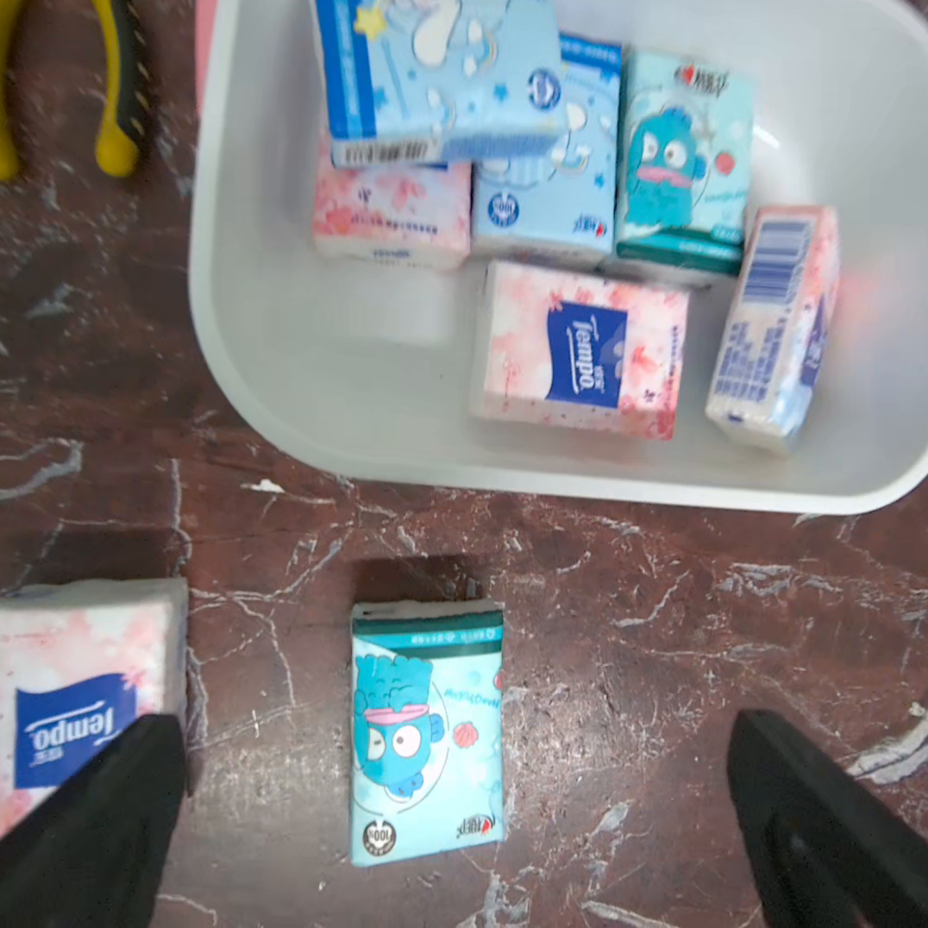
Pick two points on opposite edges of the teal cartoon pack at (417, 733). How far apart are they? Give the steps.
Physical size: about 5.0 cm
Opposite edges: (352, 734), (500, 732)
Apparent size = sqrt((500 - 352)^2 + (734 - 732)^2) = 148 px
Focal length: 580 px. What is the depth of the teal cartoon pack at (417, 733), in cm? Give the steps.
Distance from the camera = focal length * physical size / apparent size = 580 * 5.0 / 148 = 19.6 cm
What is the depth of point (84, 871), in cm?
7.2
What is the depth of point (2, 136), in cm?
19.2
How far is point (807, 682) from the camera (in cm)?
25.3
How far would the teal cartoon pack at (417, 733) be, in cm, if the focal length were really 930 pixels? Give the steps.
Distance from the camera = focal length * physical size / apparent size = 930 * 5.0 / 148 = 31.4 cm
